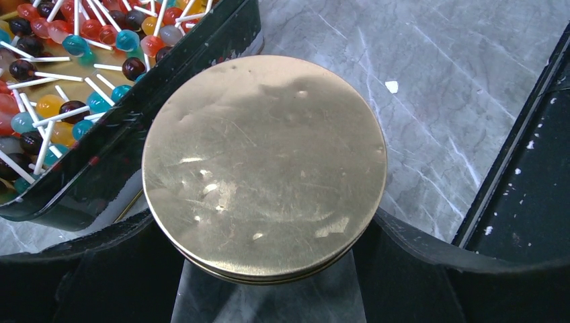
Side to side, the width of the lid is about 0.078 m.
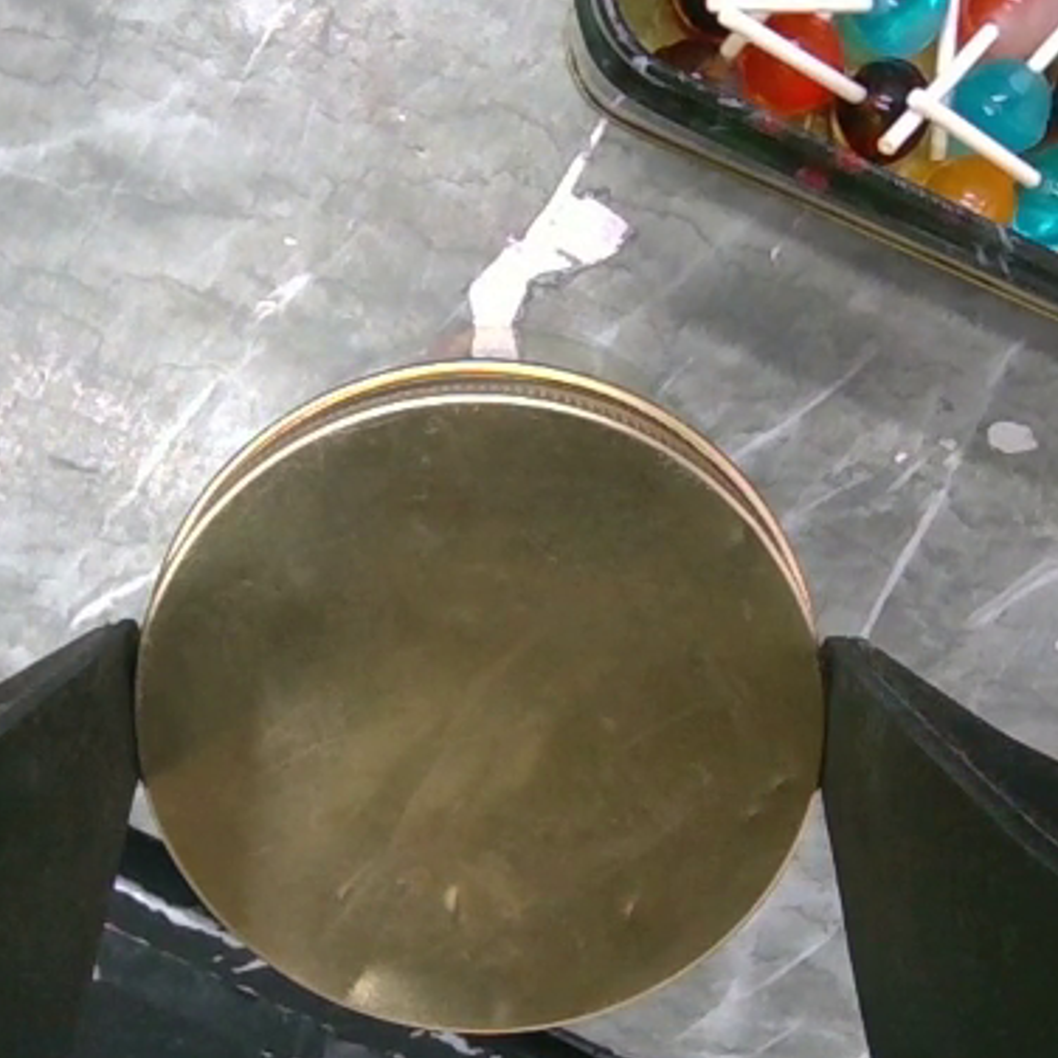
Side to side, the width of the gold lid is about 0.079 m.
